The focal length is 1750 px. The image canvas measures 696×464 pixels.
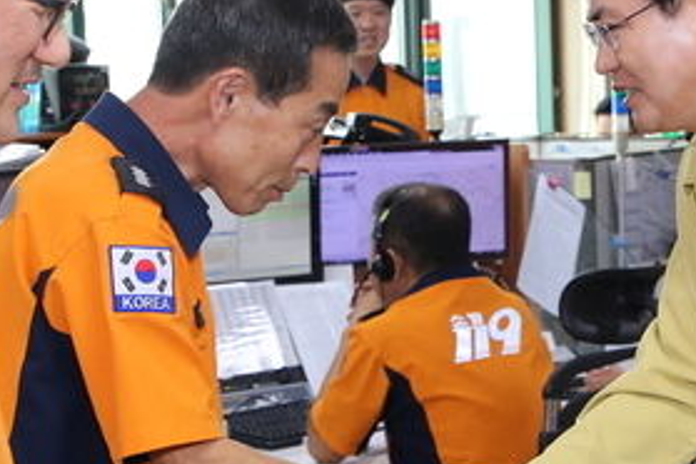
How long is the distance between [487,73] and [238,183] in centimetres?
908

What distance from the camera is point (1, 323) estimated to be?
1793 millimetres

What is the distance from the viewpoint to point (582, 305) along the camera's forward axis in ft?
12.4

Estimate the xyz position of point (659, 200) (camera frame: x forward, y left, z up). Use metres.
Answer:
(4.56, -0.82, 0.08)

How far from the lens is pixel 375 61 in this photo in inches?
229

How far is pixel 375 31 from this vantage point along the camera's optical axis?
559cm

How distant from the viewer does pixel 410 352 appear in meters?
3.21

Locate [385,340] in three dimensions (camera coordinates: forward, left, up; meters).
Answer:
(3.21, -0.07, -0.20)

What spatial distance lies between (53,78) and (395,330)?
131 inches

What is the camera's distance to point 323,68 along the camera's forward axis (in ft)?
6.47

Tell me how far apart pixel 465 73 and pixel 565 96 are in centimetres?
96

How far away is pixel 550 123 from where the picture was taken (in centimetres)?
1135

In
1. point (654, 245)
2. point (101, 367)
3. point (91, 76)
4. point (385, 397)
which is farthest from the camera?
point (91, 76)

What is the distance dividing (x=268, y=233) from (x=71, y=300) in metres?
2.16

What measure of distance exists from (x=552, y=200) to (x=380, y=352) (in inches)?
49.0

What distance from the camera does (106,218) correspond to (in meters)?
1.78

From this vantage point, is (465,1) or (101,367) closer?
(101,367)

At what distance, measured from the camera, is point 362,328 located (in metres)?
3.23

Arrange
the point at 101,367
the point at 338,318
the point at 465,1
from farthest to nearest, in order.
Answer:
the point at 465,1
the point at 338,318
the point at 101,367

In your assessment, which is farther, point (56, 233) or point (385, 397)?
point (385, 397)

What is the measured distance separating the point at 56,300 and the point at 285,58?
0.38m

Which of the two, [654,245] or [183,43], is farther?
[654,245]

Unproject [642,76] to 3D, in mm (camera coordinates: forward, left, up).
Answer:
(1959, -331, 175)
